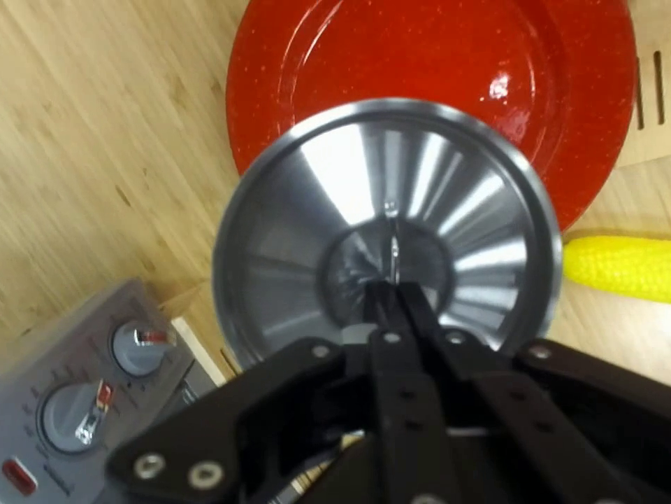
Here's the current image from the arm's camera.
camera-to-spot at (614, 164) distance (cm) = 33.3
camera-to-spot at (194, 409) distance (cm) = 9.7
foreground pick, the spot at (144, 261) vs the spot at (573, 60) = spot at (573, 60)
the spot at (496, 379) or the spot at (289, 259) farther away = spot at (289, 259)
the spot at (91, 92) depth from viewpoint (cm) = 38.5
